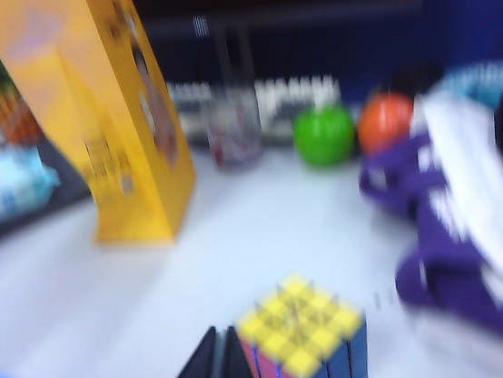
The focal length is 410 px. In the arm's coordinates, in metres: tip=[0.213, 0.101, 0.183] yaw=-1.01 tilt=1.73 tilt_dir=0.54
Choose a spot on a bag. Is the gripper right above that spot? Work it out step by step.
Bag: at (92, 93)
Spot straight below the gripper: below the image
Error right in the image ≈ -0.145 m
Error up in the image ≈ 0.290 m
Image right, in the arm's axes = (cos(yaw), sin(yaw)) = (cos(-1.01), sin(-1.01)) = (0.532, -0.847)
Image up, in the arm's axes = (-sin(yaw), cos(yaw)) = (0.847, 0.532)
Move = error right × image right + error up × image up = -0.145 × (0.532, -0.847) + 0.290 × (0.847, 0.532) = (0.168, 0.277) m
Goal = tip + move = (0.213, 0.101) + (0.168, 0.277) = (0.381, 0.378) m
Length of the move = √(0.168² + 0.277²) = 0.324 m
Lined up (within 0.02 m)? 0.324 ≥ 0.02, so no
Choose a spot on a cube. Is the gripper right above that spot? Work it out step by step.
Cube: at (304, 339)
Spot straight below the gripper: below the image
Error right in the image ≈ 0.017 m
Error up in the image ≈ 0.108 m
Image right, in the arm's axes = (cos(yaw), sin(yaw)) = (cos(-1.01), sin(-1.01)) = (0.532, -0.847)
Image up, in the arm's axes = (-sin(yaw), cos(yaw)) = (0.847, 0.532)
Move = error right × image right + error up × image up = 0.017 × (0.532, -0.847) + 0.108 × (0.847, 0.532) = (0.101, 0.043) m
Goal = tip + move = (0.213, 0.101) + (0.101, 0.043) = (0.314, 0.144) m
Length of the move = √(0.101² + 0.043²) = 0.110 m
Lined up (within 0.02 m)? 0.110 ≥ 0.02, so no
